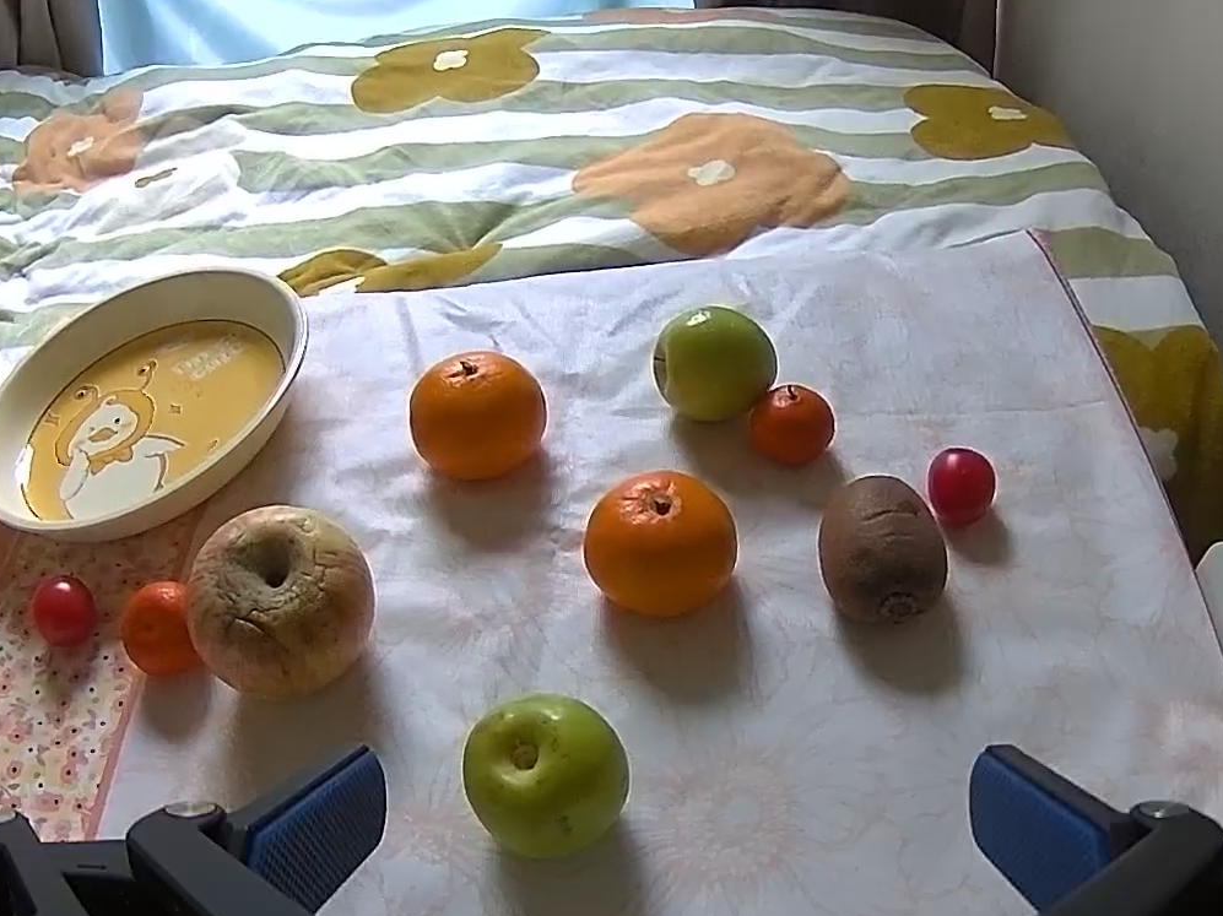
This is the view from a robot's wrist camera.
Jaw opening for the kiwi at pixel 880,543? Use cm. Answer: I'd say 4.8 cm.
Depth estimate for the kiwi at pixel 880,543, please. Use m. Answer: Approximately 0.334 m.
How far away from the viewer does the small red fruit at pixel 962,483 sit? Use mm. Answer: 372 mm from the camera.
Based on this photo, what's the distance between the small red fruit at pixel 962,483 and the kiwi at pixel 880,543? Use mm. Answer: Estimated: 64 mm.
